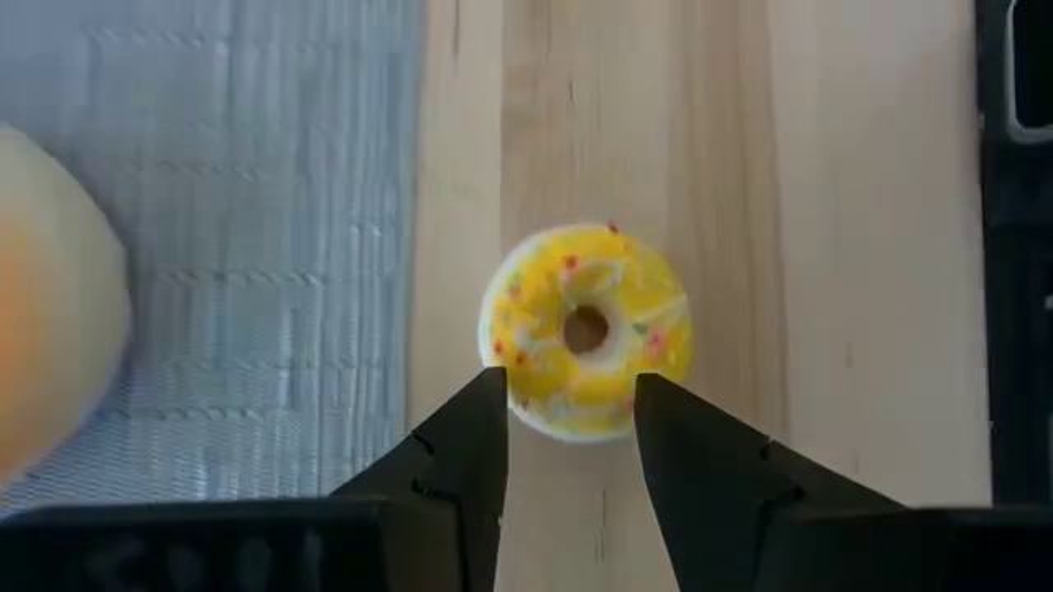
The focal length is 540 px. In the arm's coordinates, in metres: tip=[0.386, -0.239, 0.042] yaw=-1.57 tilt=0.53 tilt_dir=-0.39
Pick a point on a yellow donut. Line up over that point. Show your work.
Yellow donut: at (579, 270)
Going straight down, the gripper lands at: (570, 394)
Gap right in the image ≈ 0.002 m
Gap up in the image ≈ 0.027 m
Image right, in the arm's axes = (cos(yaw), sin(yaw)) = (cos(-1.57), sin(-1.57)) = (0.001, -1.000)
Image up, in the arm's axes = (-sin(yaw), cos(yaw)) = (1.000, 0.001)
Move = gap right × image right + gap up × image up = 0.002 × (0.001, -1.000) + 0.027 × (1.000, 0.001) = (0.027, -0.002) m
Target = tip + move = (0.386, -0.239) + (0.027, -0.002) = (0.413, -0.241) m
Distance to move = √(0.027² + (-0.002)²) = 0.027 m
Lined up before moving (within 0.02 m)? 0.027 ≥ 0.02, so no
